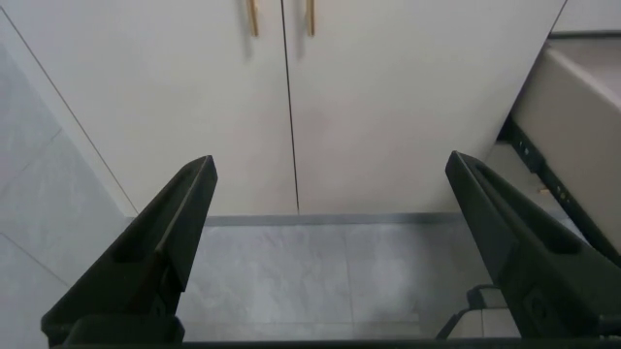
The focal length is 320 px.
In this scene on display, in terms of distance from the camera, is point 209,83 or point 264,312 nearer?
point 209,83

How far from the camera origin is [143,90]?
529 millimetres

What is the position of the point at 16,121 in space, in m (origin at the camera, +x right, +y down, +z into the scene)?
(-0.461, -0.087, 0.499)

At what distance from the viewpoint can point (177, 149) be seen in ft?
2.04

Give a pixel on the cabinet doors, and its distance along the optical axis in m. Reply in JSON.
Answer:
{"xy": [295, 95], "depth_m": 0.544}

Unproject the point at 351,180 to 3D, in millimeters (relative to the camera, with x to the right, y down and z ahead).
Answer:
(91, 8, 698)

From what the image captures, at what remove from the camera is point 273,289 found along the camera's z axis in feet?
2.46

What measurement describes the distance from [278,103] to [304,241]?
1.369 feet

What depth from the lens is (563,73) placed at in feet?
1.57

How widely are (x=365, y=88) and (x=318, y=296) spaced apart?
47.6 centimetres

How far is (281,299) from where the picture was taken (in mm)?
734

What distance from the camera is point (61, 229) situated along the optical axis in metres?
0.58

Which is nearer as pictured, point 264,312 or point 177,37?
point 177,37

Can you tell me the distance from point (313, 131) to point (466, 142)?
11.89 inches

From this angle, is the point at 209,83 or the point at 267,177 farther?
the point at 267,177

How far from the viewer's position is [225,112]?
0.56 meters

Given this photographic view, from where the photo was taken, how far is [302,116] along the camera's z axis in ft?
1.89

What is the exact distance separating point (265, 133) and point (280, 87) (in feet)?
0.33
